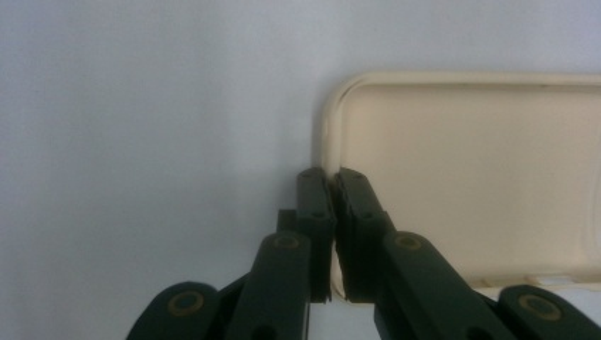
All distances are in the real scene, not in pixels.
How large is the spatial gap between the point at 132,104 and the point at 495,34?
0.412ft

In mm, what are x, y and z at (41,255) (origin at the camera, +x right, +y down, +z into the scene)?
(-86, 28, 102)

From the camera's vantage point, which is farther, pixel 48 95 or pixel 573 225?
pixel 573 225

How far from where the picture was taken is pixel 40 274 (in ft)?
0.34

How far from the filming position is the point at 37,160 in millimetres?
96

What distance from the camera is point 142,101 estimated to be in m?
0.10

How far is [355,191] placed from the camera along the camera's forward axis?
0.08 metres

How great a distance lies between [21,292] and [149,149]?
0.217 ft

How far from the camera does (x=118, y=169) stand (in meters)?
0.10

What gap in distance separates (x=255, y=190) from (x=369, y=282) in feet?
0.16

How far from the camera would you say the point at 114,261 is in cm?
10.5

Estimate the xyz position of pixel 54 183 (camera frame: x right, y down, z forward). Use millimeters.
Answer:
(-79, 4, 98)

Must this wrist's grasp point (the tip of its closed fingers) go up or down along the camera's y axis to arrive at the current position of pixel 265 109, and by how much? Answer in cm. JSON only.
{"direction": "up", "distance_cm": 2.9}

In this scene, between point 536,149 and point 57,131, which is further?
point 536,149

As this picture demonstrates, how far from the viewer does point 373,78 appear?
3.96 inches

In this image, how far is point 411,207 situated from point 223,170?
0.06 meters

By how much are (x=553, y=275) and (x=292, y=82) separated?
0.401 ft

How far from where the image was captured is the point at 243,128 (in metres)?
0.10

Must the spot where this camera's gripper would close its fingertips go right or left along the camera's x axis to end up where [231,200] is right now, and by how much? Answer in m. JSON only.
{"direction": "left", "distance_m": 0.032}

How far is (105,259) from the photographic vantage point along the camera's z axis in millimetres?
105

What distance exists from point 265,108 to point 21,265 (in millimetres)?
97

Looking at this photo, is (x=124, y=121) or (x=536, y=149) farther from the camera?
(x=536, y=149)

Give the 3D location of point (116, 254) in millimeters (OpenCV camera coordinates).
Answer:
(-63, 29, 105)

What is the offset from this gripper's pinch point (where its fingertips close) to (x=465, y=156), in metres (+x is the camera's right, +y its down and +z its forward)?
(0.053, -0.014, 0.002)

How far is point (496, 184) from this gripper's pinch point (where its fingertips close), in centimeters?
6.7
